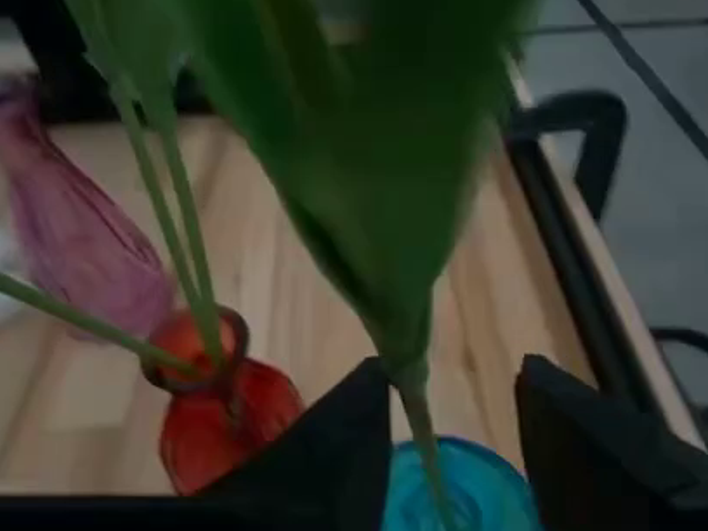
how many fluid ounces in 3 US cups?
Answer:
3 US cups is 24 US fluid ounces.
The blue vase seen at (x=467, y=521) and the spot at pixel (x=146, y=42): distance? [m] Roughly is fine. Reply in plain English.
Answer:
Between the blue vase seen at (x=467, y=521) and the spot at pixel (x=146, y=42), the distance is 0.16 metres.
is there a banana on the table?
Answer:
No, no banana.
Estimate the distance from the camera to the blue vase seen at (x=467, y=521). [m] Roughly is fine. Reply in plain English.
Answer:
From where the picture was taken, the blue vase seen at (x=467, y=521) is about 0.16 metres away.
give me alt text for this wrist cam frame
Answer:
A gripper holds a green stem over a blue container on a wooden surface, with red and pink vases to the left.
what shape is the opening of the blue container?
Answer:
It's round.
